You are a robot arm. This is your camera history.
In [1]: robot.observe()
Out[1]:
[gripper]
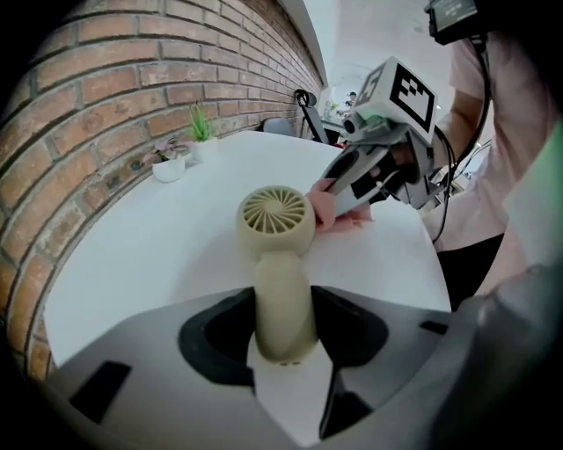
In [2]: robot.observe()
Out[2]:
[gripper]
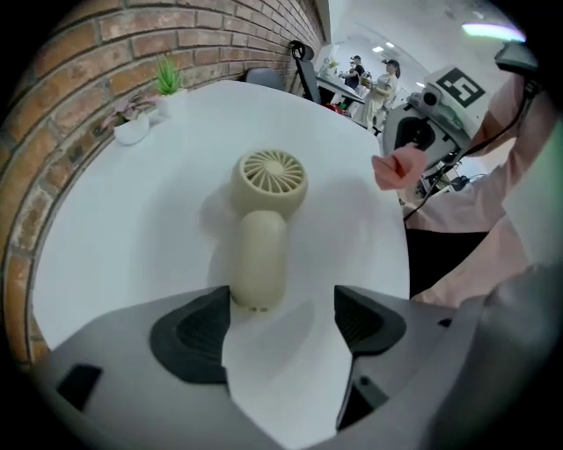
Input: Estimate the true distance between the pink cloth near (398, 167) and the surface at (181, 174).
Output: 9.6 inches
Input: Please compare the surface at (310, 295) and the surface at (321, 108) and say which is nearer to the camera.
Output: The surface at (310, 295)
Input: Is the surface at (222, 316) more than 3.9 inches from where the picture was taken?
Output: Nope
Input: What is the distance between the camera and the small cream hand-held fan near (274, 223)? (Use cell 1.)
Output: 4.1 inches
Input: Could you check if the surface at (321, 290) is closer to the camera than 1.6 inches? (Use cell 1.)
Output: Nope
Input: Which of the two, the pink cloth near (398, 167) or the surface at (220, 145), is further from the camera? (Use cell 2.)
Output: The surface at (220, 145)
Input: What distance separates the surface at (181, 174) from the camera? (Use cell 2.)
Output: 5.2 inches
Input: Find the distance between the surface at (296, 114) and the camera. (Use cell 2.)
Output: 10.3 inches
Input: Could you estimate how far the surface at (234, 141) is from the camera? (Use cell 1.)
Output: 14.4 inches
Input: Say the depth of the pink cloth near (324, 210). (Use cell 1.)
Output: 5.1 inches
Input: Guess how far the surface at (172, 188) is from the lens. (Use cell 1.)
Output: 7.4 inches
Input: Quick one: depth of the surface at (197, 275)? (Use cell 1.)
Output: 4.3 inches
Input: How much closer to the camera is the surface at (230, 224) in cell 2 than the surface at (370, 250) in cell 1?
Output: 0.8 inches
